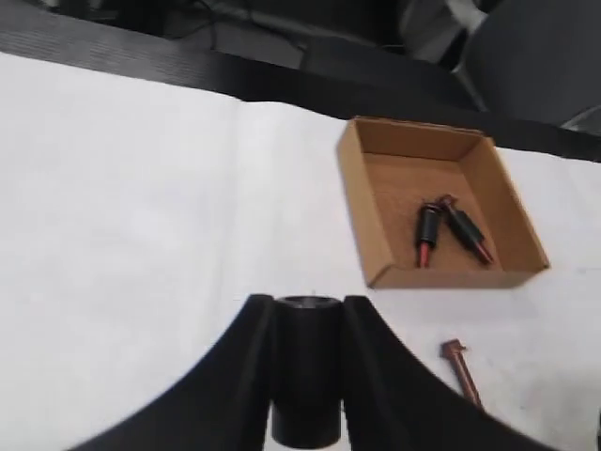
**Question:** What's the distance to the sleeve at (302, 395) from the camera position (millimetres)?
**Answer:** 105 mm

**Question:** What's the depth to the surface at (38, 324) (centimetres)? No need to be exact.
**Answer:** 28 cm

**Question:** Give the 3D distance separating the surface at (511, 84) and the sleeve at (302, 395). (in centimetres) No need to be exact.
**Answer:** 105 cm

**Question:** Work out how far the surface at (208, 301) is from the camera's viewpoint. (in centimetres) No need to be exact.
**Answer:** 32 cm

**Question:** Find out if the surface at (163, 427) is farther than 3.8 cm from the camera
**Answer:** Yes

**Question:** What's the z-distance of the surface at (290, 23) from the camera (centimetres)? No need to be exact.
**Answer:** 188 cm

